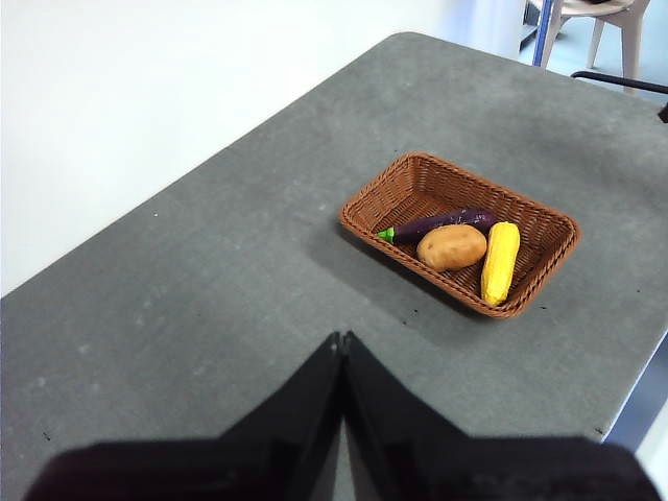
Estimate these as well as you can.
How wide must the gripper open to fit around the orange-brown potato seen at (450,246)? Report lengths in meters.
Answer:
0.062 m
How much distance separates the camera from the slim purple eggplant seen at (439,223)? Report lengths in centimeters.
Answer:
68.5 cm
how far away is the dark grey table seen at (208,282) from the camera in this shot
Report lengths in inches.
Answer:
28.5 in
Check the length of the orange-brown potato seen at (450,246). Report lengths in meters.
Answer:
0.096 m
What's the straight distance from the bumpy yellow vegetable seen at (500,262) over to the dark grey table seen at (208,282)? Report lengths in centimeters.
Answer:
42.6 cm
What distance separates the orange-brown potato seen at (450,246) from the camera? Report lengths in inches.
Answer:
25.1 in
